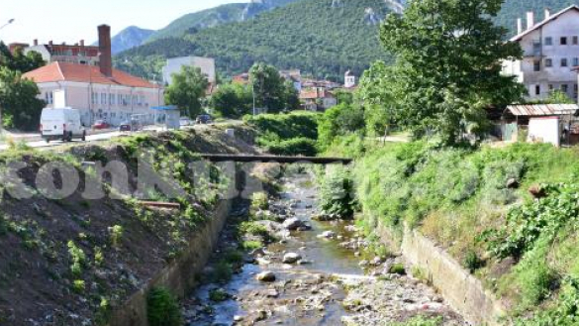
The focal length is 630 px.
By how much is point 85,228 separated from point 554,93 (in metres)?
48.0

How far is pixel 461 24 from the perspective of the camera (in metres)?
35.0

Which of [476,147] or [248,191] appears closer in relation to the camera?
[476,147]

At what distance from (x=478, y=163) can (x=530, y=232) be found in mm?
8385

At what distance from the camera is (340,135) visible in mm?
71972

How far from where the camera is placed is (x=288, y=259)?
94.1 feet

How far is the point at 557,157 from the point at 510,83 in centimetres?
1212

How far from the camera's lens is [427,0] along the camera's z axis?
35047mm

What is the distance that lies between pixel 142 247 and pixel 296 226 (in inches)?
646

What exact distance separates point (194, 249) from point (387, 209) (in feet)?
33.2

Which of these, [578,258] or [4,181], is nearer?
[578,258]

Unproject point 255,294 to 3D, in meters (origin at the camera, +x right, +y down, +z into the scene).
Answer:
(-1.28, 4.99, 23.58)

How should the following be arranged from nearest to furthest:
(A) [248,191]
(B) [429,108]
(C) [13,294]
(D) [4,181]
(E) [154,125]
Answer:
(C) [13,294], (D) [4,181], (B) [429,108], (A) [248,191], (E) [154,125]

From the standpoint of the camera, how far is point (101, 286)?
16969 mm

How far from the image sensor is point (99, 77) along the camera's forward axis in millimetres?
77702

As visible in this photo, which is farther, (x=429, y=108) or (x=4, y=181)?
(x=429, y=108)

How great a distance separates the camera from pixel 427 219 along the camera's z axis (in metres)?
26.7

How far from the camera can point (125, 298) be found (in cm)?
1707

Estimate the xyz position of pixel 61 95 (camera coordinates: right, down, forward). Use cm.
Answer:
(-2591, -767, 7028)

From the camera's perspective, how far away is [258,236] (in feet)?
111

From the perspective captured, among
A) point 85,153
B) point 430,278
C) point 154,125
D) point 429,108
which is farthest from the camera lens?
point 154,125

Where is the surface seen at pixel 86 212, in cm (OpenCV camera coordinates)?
(-722, 176, 2189)

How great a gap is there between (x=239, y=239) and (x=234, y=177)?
612 inches
